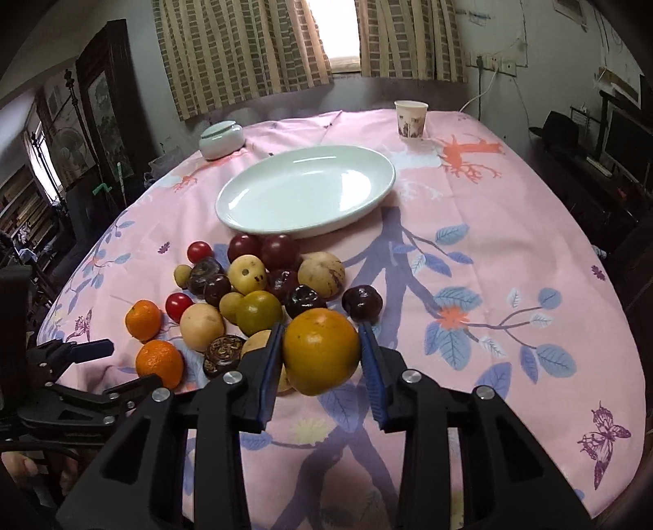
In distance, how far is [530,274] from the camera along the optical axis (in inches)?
7.33

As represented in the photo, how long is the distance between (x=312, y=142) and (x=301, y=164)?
17.7 cm

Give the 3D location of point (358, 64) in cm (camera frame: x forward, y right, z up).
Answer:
(89.1, 16.4, 95.4)

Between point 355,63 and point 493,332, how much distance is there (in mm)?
1247

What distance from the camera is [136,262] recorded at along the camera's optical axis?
33.0 centimetres

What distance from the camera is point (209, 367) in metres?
0.17

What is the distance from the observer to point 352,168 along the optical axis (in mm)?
382

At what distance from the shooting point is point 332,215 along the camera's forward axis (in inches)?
12.05

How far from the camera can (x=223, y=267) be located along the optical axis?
0.28 meters

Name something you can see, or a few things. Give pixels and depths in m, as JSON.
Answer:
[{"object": "yellow-orange fruit", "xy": [320, 351], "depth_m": 0.101}, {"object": "paper cup", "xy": [410, 120], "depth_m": 0.433}, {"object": "pink cloth", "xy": [490, 253], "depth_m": 0.219}, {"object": "small lidded bowl", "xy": [221, 141], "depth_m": 0.582}, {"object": "white plate", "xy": [306, 192], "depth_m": 0.360}]

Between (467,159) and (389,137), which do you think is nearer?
(467,159)

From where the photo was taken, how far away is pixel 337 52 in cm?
88.6

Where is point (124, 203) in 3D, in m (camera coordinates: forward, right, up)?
(1.391, -1.482, 0.472)

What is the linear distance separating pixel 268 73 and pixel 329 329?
3.934 ft

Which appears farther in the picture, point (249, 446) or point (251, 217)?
point (251, 217)

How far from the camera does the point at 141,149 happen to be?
127.6cm

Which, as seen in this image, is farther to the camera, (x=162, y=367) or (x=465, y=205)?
(x=465, y=205)

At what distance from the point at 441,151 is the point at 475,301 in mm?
334
